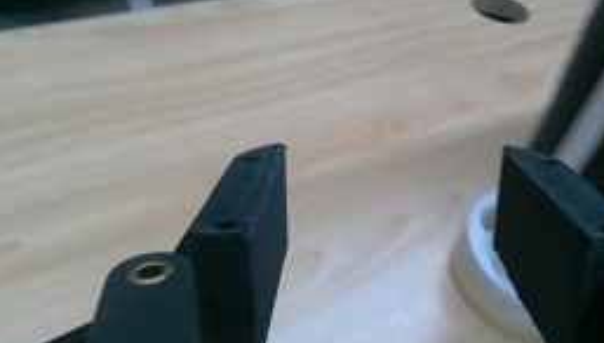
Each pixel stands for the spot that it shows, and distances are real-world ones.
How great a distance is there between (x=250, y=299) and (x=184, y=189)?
187 millimetres

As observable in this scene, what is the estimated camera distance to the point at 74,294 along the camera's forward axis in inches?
8.54

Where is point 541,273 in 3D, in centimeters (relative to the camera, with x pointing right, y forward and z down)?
(4.0, 8.3, 1.7)

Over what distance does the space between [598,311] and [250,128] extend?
23.8 centimetres

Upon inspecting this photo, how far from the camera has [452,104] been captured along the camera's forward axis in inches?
12.56

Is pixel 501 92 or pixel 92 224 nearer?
pixel 92 224

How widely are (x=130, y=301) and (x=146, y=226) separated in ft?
0.60

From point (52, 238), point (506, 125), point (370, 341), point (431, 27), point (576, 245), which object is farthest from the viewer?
point (431, 27)

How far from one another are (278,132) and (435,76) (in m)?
0.12

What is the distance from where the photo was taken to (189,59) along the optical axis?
0.33 m

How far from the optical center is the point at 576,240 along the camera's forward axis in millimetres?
71

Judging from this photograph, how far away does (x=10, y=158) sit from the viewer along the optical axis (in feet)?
0.87

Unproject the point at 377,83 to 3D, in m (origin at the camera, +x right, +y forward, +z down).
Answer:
(0.050, 0.329, -0.058)

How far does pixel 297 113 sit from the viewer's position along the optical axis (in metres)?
0.30

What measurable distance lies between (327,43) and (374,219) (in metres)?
0.16

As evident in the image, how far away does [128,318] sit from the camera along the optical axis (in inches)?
2.51

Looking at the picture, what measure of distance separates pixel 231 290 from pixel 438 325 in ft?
0.52

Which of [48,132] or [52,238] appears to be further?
[48,132]

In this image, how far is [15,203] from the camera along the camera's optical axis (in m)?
0.25

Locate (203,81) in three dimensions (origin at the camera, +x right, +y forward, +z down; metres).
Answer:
(-0.060, 0.320, -0.056)

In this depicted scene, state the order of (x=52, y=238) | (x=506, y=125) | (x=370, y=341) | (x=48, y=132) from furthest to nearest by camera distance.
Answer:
(x=506, y=125) → (x=48, y=132) → (x=52, y=238) → (x=370, y=341)

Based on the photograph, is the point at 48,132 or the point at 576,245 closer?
the point at 576,245

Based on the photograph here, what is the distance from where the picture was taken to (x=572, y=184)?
0.08 m
